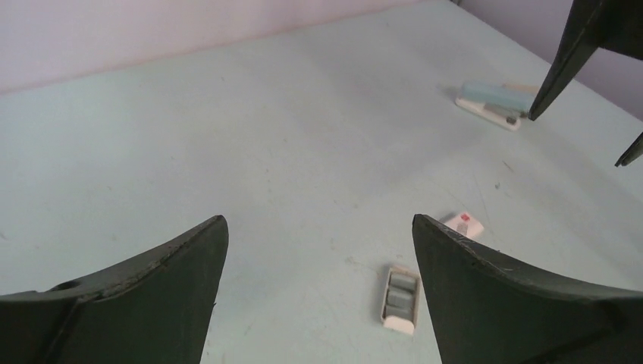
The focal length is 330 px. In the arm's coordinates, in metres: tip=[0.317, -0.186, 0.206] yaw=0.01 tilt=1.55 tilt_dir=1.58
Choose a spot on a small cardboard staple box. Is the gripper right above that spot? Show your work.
Small cardboard staple box: pixel (403, 292)
Going straight down, the gripper lands at: (300, 333)
Offset right in the image ≈ 0.104 m
Offset up in the image ≈ 0.042 m
Image right, in the arm's axes = (cos(yaw), sin(yaw)) = (cos(0.01), sin(0.01)) = (1.000, 0.010)
Image up, in the arm's axes = (-sin(yaw), cos(yaw)) = (-0.010, 1.000)
Move = offset right × image right + offset up × image up = 0.104 × (1.000, 0.010) + 0.042 × (-0.010, 1.000) = (0.104, 0.043) m
New position = tip + move = (0.317, -0.186) + (0.104, 0.043) = (0.421, -0.143) m
Length of the move = √(0.104² + 0.043²) = 0.113 m
Lined up (within 0.02 m)? 0.113 ≥ 0.02, so no
